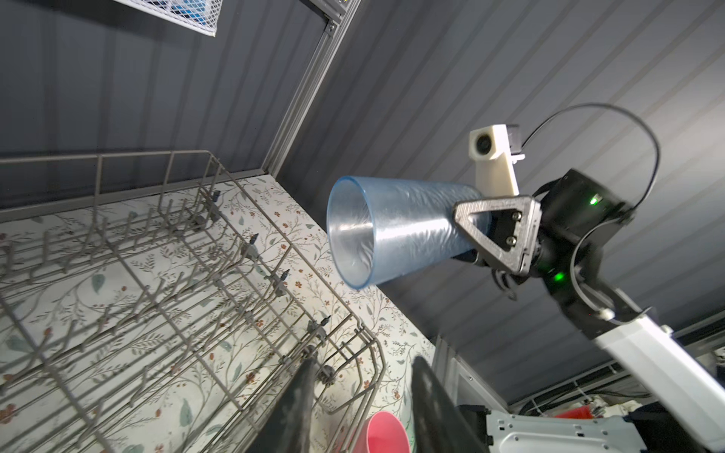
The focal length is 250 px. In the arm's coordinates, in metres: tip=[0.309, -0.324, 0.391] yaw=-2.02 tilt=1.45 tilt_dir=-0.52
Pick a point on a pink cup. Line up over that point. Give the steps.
Pink cup: pixel (383, 436)
Spot straight below the gripper: below the picture
Offset right in the picture ~ 0.246 m
Offset up in the picture ~ 0.112 m
Picture right, in the arm's axes = (cos(yaw), sin(yaw)) = (cos(-2.02), sin(-2.02)) = (-0.434, -0.901)
Picture up, in the arm's axes = (-sin(yaw), cos(yaw)) = (0.901, -0.434)
Move = offset right * picture right + offset up * picture up = 0.246 * (-0.434, -0.901) + 0.112 * (0.901, -0.434) = (-0.006, -0.270) m
New position = tip + move = (0.309, -0.324) + (-0.006, -0.270) = (0.303, -0.594) m
Distance to move = sqrt((-0.006)**2 + (-0.270)**2) = 0.270 m
Already lined up (within 0.02 m)? 0.270 >= 0.02, so no
